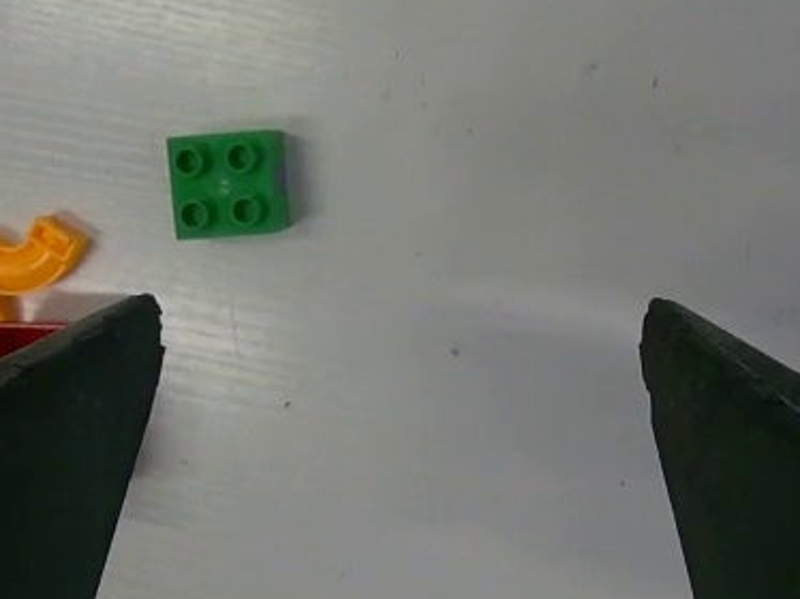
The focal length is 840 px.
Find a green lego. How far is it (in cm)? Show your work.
Location: (227, 176)
Edges: (172, 188), (285, 180)
Size in pixels = √((285 - 172)² + (188 - 180)²) = 113 px
True size ≈ 3.5 cm
Depth = focal length · true size / size in pixels = 840 · 3.5 / 113 = 26.0 cm
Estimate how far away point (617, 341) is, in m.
0.268
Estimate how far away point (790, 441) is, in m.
0.087
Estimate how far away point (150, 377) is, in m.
0.143
